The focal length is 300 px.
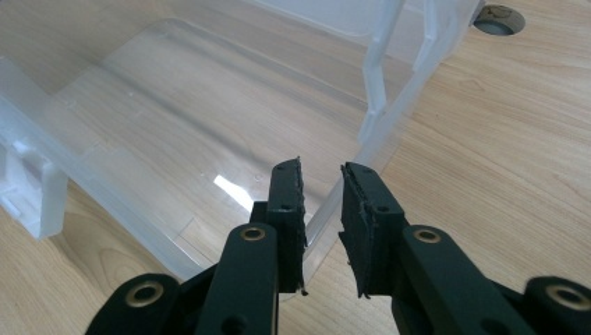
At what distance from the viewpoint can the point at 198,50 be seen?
0.32m

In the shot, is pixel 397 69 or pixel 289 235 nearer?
pixel 289 235

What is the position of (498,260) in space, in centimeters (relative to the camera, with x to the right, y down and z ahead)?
(12.7, 5.8, 18.8)

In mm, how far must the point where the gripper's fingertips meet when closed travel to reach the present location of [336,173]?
118

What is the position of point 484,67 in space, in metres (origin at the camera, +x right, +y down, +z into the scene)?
(0.172, -0.090, 0.273)

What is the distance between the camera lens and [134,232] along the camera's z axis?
217 millimetres

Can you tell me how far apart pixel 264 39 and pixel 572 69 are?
0.28 m

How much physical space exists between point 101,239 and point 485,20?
40.1cm

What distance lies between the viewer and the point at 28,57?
33.3cm

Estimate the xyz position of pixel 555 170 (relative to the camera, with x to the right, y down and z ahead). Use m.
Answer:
(0.187, 0.003, 0.216)

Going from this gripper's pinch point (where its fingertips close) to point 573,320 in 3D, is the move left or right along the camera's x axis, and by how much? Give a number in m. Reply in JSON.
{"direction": "right", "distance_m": 0.036}

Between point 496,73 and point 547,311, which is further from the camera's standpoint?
point 496,73

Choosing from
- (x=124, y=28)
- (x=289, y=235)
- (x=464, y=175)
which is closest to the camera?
(x=289, y=235)

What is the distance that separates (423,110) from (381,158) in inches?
2.46

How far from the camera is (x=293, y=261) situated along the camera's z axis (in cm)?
7.9

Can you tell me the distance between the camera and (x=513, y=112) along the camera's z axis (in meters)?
0.24

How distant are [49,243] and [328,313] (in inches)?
8.01

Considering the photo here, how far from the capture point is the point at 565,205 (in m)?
0.20

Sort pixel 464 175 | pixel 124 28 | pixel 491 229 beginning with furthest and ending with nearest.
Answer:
pixel 124 28
pixel 464 175
pixel 491 229

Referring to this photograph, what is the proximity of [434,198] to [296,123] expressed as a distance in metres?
0.12

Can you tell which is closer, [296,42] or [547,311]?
[547,311]

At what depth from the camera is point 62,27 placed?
358 mm

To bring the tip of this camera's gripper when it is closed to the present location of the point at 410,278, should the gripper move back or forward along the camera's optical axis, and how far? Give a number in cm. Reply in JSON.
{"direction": "back", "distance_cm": 4.8}

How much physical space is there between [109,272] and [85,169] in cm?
9.6

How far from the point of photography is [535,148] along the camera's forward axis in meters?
0.23

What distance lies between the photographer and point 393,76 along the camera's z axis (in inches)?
10.90

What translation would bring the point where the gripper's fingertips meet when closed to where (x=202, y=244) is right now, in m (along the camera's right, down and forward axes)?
(-0.072, 0.047, 0.096)
